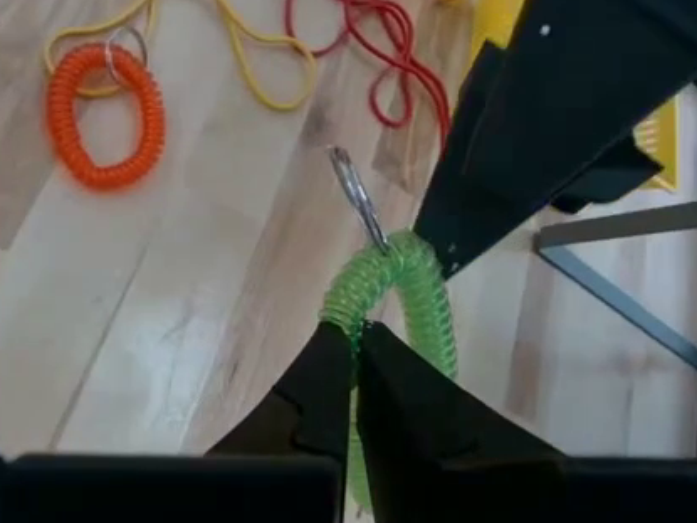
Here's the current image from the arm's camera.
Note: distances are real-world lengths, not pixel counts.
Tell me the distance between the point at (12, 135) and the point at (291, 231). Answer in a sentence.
That's roughly 120 millimeters.

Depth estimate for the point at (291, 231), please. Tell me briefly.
About 251 millimeters.

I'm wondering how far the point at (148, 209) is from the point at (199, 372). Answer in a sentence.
That's roughly 69 millimeters.

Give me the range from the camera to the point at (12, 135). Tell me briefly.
Looks like 184 millimeters.

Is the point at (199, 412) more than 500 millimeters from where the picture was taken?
no

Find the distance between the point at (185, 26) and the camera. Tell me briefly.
Roughly 231 millimeters.

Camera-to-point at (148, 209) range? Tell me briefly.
About 211 millimeters.

